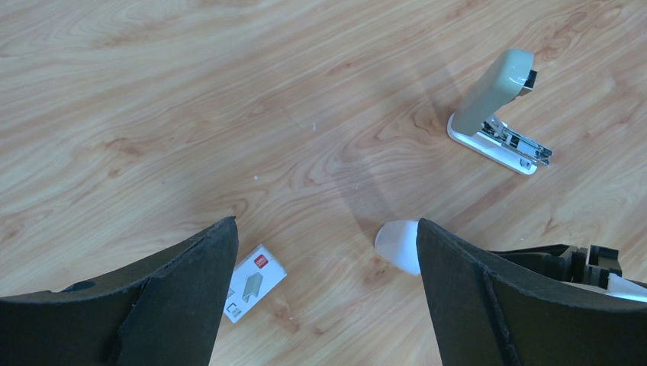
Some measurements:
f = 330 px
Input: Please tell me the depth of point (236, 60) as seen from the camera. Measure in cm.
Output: around 26.4 centimetres
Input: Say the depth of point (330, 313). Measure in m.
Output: around 0.282 metres
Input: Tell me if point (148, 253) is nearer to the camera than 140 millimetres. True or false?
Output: false
